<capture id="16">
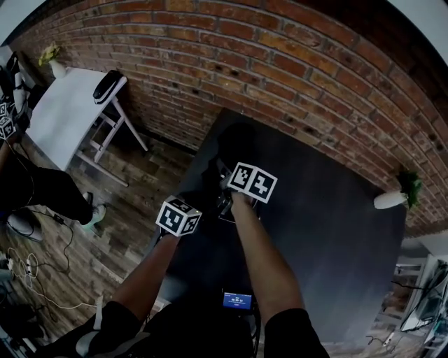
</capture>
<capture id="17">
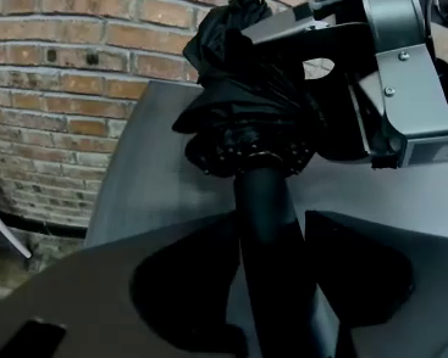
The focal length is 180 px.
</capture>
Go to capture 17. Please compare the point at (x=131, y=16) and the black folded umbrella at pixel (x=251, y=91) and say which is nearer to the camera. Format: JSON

{"answer": "black folded umbrella at pixel (x=251, y=91)"}

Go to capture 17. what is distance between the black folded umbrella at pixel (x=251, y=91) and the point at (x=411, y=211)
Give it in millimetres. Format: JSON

{"answer_mm": 377}

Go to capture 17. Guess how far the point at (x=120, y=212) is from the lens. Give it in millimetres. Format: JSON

{"answer_mm": 181}

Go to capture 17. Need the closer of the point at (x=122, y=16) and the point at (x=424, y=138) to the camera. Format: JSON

{"answer": "point at (x=424, y=138)"}

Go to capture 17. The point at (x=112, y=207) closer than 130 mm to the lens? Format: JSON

{"answer": false}

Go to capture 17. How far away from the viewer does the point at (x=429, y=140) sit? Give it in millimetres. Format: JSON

{"answer_mm": 44}

